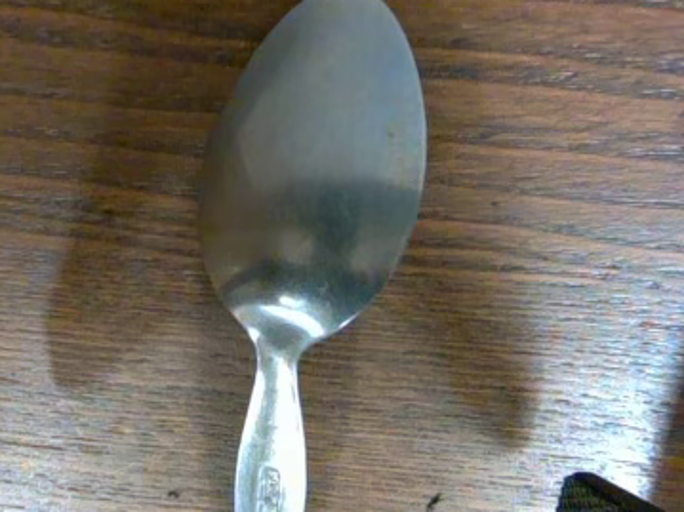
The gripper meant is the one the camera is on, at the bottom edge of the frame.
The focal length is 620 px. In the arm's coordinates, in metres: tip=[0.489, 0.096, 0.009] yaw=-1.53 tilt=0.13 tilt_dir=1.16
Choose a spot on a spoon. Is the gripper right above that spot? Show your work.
Spoon: at (313, 172)
Where the gripper would land: (265, 481)
Offset right in the image ~ 0.006 m
Offset up in the image ~ 0.052 m
Image right, in the arm's axes = (cos(yaw), sin(yaw)) = (cos(-1.53), sin(-1.53)) = (0.041, -0.999)
Image up, in the arm's axes = (-sin(yaw), cos(yaw)) = (0.999, 0.041)
Move = offset right * image right + offset up * image up = 0.006 * (0.041, -0.999) + 0.052 * (0.999, 0.041) = (0.052, -0.004) m
Target = tip + move = (0.489, 0.096) + (0.052, -0.004) = (0.541, 0.092) m
Length of the move = sqrt(0.052**2 + (-0.004)**2) = 0.052 m
Lined up (within 0.02 m)? 0.052 >= 0.02, so no
